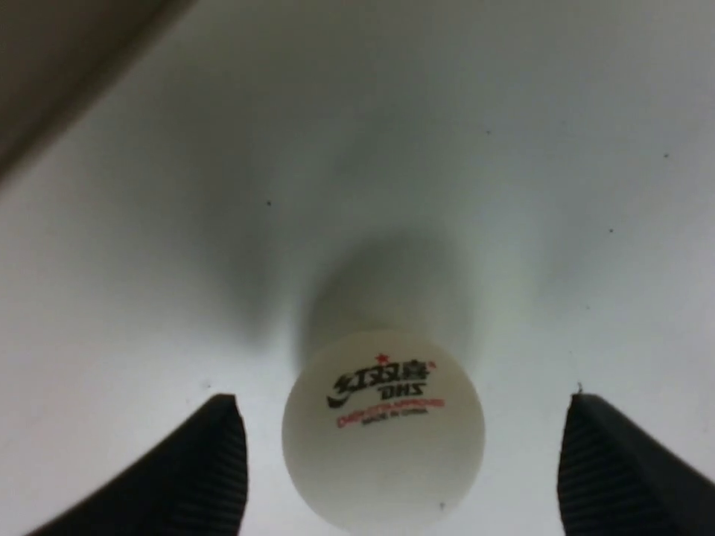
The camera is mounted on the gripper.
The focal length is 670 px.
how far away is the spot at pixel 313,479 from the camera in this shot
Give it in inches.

Maybe 4.6in.

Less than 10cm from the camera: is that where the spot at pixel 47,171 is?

no

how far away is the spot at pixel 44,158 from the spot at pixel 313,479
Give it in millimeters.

Just about 77mm.

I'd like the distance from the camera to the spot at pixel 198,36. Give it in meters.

Around 0.124m.

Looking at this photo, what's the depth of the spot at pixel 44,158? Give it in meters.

The depth is 0.128m.

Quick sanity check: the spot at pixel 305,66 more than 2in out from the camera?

yes

